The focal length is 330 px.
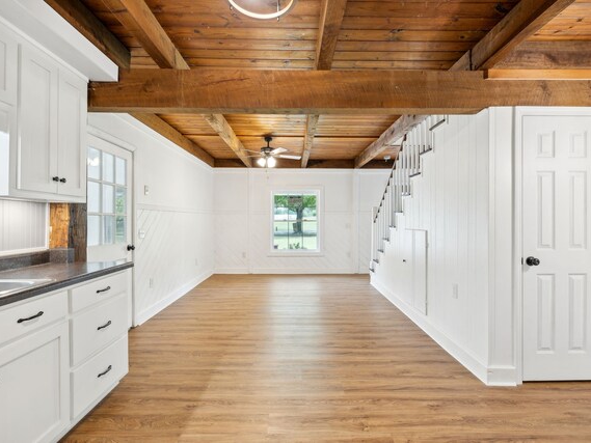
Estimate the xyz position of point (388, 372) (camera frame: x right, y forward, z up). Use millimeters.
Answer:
(786, 2775, -1275)

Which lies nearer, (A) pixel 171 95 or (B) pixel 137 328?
(A) pixel 171 95

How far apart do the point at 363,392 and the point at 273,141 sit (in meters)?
4.48

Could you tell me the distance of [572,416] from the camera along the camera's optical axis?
2.21m

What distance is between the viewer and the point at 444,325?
338 cm

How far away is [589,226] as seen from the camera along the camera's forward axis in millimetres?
2648

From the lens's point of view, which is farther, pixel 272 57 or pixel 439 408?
pixel 272 57

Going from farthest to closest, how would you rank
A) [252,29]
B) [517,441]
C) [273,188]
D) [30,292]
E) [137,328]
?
[273,188]
[137,328]
[252,29]
[517,441]
[30,292]

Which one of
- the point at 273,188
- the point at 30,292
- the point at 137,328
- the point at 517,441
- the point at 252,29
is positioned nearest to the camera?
the point at 30,292

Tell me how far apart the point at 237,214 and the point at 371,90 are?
553 cm

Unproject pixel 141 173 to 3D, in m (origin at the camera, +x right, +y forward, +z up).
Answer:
(-1.94, 4.16, 0.60)

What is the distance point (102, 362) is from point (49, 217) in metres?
1.31

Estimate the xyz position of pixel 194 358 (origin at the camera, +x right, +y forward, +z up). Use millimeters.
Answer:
(-930, 3039, -1265)

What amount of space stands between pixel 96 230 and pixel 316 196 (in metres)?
5.19

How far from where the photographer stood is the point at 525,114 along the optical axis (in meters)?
2.65

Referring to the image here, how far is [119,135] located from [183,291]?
9.51 ft

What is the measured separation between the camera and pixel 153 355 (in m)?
3.10

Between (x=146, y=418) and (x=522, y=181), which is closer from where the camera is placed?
(x=146, y=418)

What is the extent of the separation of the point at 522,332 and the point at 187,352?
2934 millimetres

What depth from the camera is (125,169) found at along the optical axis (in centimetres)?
386

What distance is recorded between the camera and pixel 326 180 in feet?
25.3

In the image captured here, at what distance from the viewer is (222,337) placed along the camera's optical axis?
11.7ft

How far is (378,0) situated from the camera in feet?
6.91
